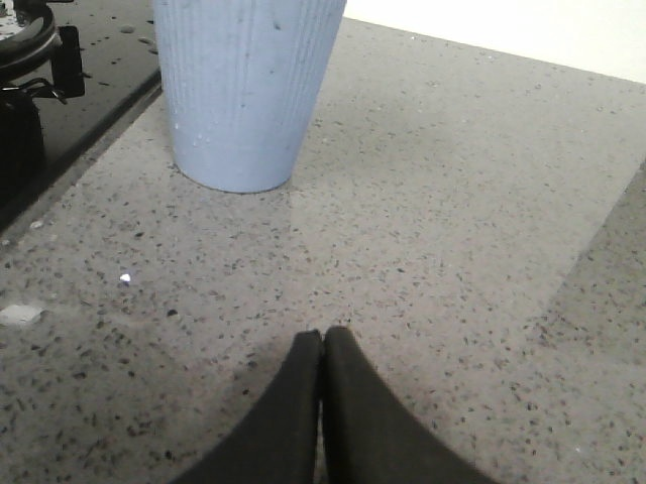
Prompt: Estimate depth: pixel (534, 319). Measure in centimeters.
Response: 18.9

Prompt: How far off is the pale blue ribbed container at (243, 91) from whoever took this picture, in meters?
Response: 0.183

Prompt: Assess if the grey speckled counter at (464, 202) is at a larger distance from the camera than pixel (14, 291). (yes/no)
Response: yes

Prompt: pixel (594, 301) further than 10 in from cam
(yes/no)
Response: no

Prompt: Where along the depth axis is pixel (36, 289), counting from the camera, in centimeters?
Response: 15.4

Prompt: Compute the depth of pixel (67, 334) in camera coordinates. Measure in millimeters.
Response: 144

